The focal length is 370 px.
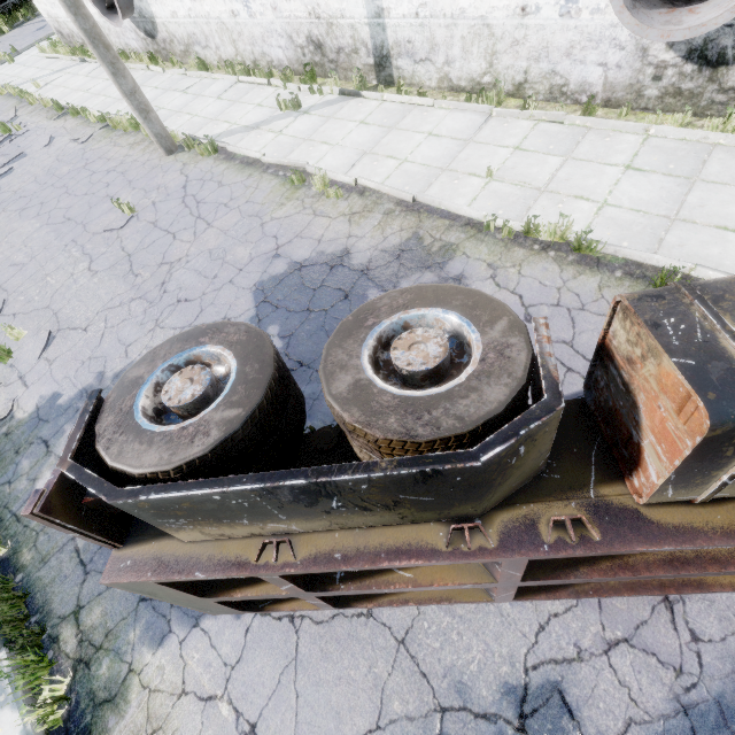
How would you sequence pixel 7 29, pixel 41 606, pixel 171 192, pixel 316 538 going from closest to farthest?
pixel 316 538 → pixel 41 606 → pixel 171 192 → pixel 7 29

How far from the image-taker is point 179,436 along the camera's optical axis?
2180mm

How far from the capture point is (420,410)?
1.93 metres

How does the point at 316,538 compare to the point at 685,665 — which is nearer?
the point at 316,538

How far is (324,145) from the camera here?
8.93 metres

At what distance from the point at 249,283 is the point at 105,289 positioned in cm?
350

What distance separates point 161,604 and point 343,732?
2.49 metres

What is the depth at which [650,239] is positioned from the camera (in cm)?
550

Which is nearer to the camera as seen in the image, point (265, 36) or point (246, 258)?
point (246, 258)

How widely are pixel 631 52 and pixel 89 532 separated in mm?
10087

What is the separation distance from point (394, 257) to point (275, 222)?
9.80 feet

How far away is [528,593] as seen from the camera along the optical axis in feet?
9.67

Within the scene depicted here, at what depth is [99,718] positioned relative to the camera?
3.93 metres

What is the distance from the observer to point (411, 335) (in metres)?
2.30

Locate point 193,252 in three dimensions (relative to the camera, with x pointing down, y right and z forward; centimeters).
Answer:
(-247, -372, 786)

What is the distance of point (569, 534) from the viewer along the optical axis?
6.48ft

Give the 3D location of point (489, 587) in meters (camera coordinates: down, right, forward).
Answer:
(1.52, 0.85, 2.55)

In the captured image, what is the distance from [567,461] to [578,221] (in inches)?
207

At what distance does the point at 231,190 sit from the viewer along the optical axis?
8.80 meters

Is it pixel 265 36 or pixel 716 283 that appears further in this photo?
pixel 265 36

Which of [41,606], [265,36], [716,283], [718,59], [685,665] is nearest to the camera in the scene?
[716,283]

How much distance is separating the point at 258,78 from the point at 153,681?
14645 mm

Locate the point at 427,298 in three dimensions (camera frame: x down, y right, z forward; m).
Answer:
(-0.47, 0.41, 2.50)
